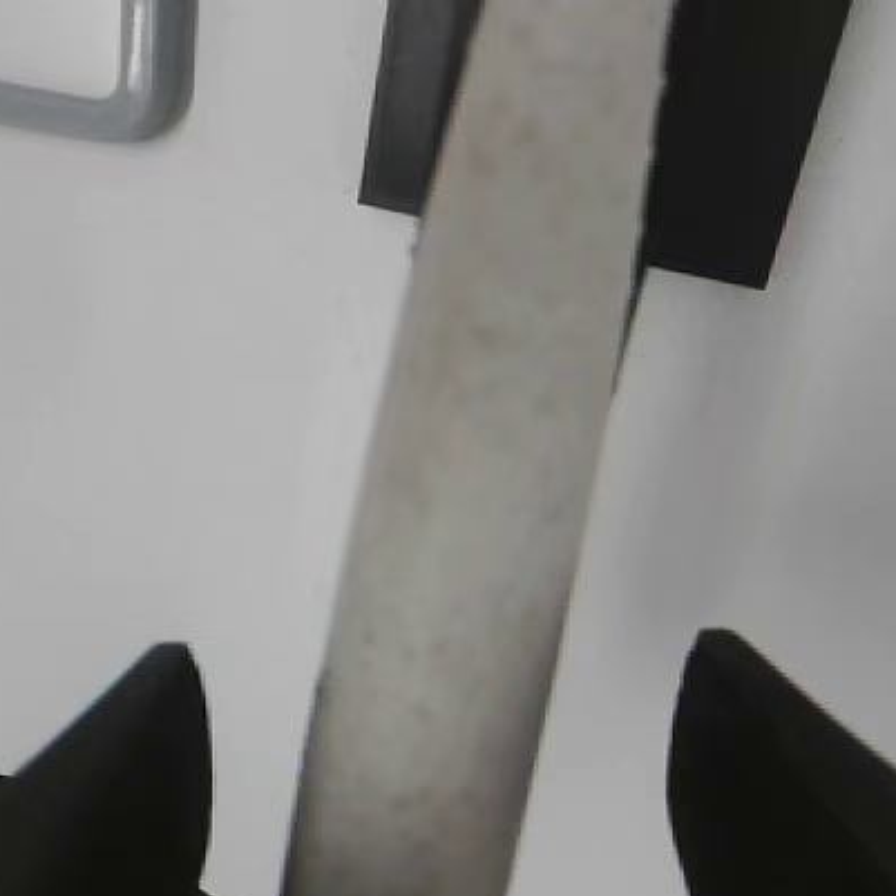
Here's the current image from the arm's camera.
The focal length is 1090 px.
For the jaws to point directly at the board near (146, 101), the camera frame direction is up.
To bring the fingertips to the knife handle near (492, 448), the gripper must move 0.3 cm right, 4.7 cm up and 3.4 cm back.
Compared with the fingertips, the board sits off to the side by 5.2 cm left.
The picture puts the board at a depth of 20.1 cm.
